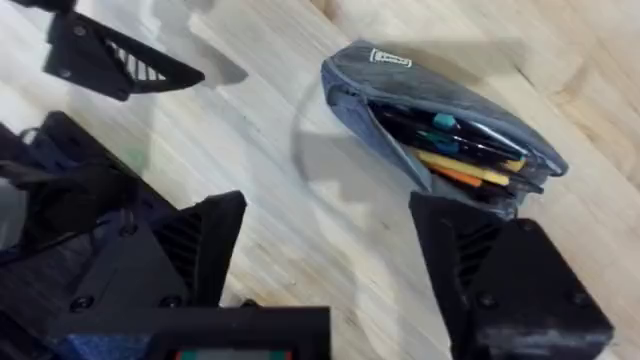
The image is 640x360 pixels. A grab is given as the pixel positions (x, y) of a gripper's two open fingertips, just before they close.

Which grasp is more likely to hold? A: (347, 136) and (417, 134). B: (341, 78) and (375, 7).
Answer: A

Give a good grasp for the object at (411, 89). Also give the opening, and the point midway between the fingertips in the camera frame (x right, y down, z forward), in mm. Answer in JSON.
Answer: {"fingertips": [[433, 126], [469, 75]], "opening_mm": 50, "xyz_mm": [108, -62, 311]}

